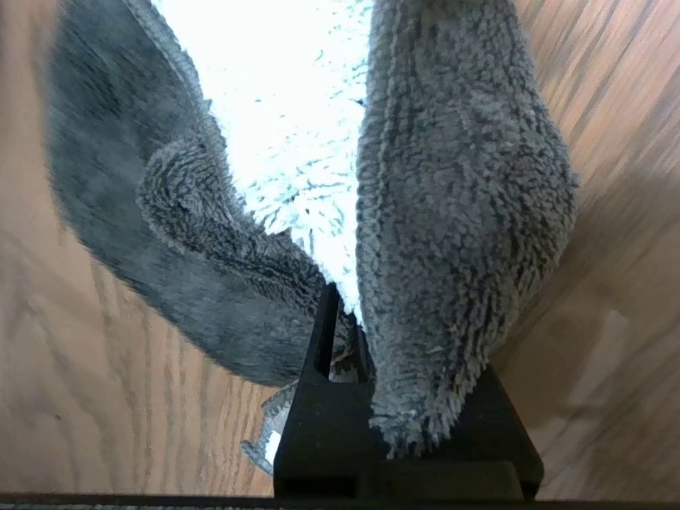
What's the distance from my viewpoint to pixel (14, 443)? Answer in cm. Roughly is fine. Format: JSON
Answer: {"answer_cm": 29}
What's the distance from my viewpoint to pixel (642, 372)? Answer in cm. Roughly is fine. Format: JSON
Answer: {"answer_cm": 13}
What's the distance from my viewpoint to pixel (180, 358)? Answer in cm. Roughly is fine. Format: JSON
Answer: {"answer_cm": 20}
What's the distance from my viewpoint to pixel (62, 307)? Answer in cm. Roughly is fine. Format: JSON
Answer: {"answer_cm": 21}
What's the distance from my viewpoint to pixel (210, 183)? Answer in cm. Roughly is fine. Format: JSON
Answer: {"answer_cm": 13}
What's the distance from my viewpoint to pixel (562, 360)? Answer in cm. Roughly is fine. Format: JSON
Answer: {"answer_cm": 14}
